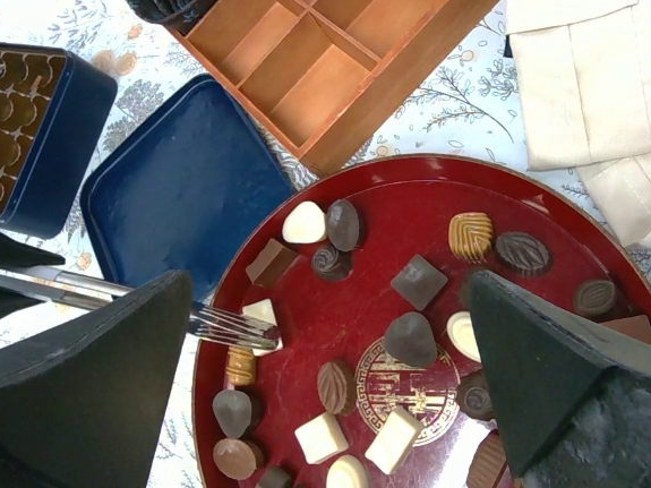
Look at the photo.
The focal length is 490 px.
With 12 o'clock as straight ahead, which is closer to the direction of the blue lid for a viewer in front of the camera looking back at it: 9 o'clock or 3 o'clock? 3 o'clock
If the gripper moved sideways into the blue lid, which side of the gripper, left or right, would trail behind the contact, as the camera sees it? right
